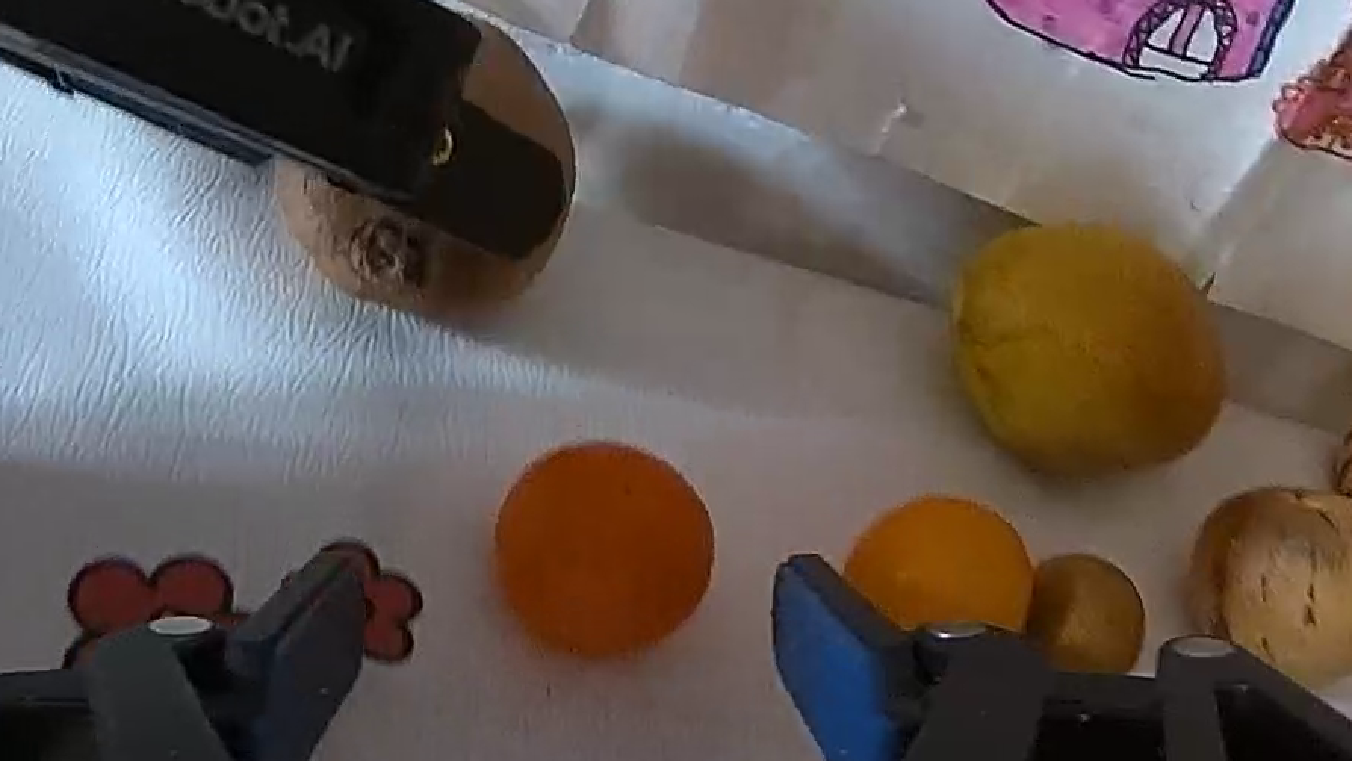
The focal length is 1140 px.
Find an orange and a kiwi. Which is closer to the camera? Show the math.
Orange: at (605, 548), depth ≈ 16.4 cm
Kiwi: at (393, 257), depth ≈ 19.1 cm
Comparison: 16.4 < 19.1
Closer: orange
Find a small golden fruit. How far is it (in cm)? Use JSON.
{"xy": [1089, 608], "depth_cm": 17.9}
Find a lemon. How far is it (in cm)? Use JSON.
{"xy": [1085, 348], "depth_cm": 20.7}
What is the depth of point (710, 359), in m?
0.23
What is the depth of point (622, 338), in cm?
22.8
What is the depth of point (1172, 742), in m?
0.07
